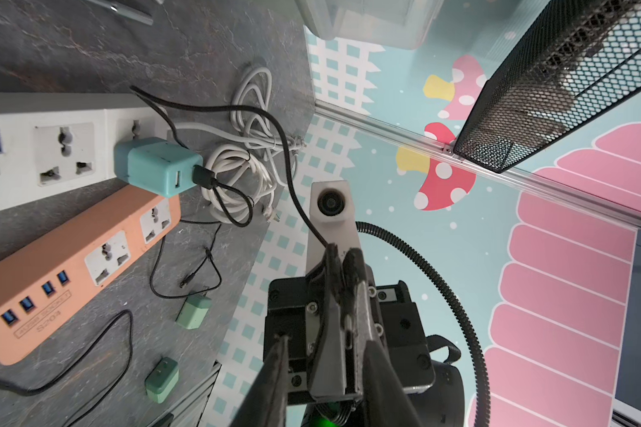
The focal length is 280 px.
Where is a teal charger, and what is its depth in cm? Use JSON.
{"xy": [156, 167], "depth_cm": 19.3}
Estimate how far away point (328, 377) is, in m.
0.136
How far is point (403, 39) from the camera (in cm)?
27.0
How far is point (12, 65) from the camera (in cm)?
15.4
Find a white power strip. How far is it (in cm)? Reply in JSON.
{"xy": [8, 155], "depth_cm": 14.2}
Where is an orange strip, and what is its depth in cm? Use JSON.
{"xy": [51, 289], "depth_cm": 18.8}
